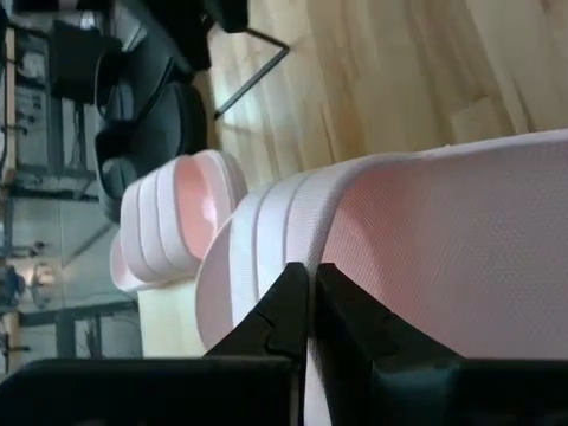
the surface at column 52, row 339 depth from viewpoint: 2675 mm
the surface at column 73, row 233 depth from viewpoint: 3690 mm
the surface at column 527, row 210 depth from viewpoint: 129 mm
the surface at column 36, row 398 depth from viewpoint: 35 mm
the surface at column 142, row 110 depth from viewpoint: 403 mm
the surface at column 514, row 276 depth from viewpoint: 136 mm
